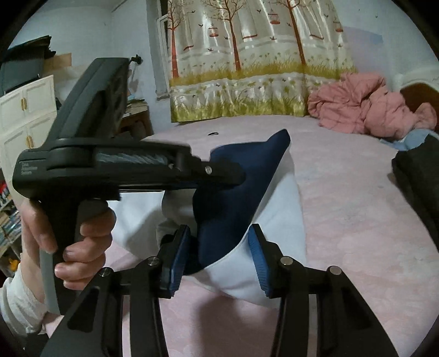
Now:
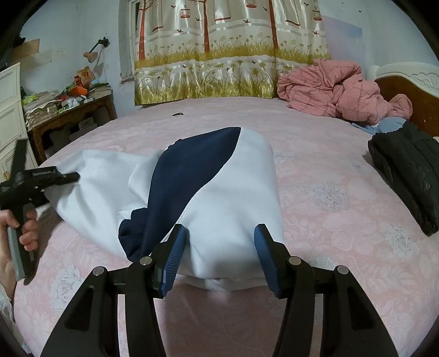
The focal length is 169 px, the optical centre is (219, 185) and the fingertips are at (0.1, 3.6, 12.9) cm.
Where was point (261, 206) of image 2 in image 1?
[282, 223]
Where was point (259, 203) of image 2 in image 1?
[280, 220]
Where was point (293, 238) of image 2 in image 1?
[308, 256]
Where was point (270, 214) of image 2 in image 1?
[291, 233]
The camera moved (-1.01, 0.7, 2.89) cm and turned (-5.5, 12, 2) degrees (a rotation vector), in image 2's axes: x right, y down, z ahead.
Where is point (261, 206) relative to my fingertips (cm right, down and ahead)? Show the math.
Match in image 1: (282, 223)
Lens distortion: too large to triangulate
Depth ~ 13.7 cm
Right of the camera = (x - centre x) * depth / focal length = (261 - 219) * 13.7 / 169 = 3.4 cm
Down from the camera = (y - centre y) * depth / focal length = (206 - 185) * 13.7 / 169 = 1.7 cm
Offset = (right, down, depth) - fingertips = (3.4, 1.7, 13.7) - (0.1, 3.6, 12.9) = (3.3, -1.9, 0.8) cm
Between the fingers? maybe
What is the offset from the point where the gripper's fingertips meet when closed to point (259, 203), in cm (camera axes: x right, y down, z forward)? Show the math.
Match in image 1: (280, 220)
Lens distortion: too large to triangulate
Depth ~ 13.8 cm
Right of the camera = (x - centre x) * depth / focal length = (259 - 219) * 13.8 / 169 = 3.3 cm
Down from the camera = (y - centre y) * depth / focal length = (203 - 185) * 13.8 / 169 = 1.5 cm
Offset = (right, down, depth) - fingertips = (3.3, 1.5, 13.8) - (0.1, 3.6, 12.9) = (3.2, -2.1, 0.9) cm
Between the fingers? no
